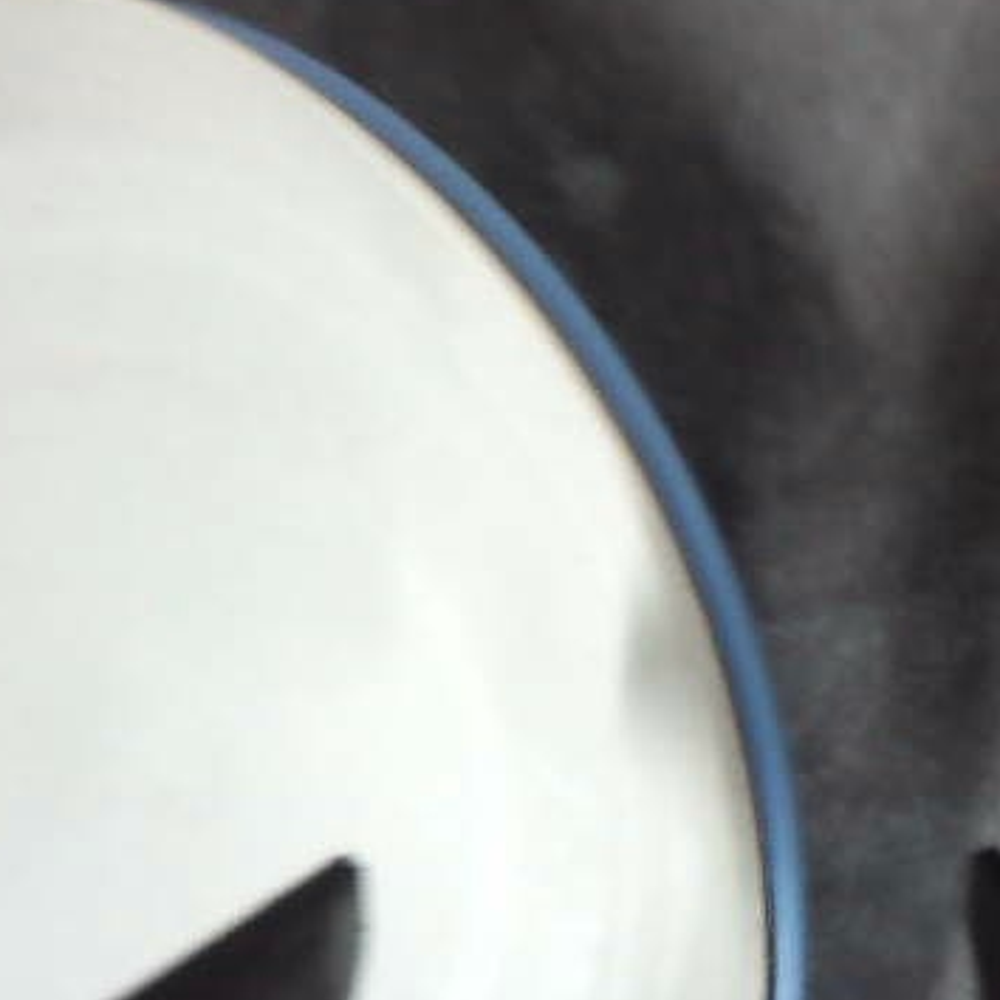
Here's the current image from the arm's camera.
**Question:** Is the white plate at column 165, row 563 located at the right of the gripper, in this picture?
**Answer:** Nope.

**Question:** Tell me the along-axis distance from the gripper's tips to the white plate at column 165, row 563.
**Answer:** The white plate at column 165, row 563: 5.7 cm.

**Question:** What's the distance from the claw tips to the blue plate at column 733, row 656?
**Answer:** Around 2.5 cm to the blue plate at column 733, row 656.

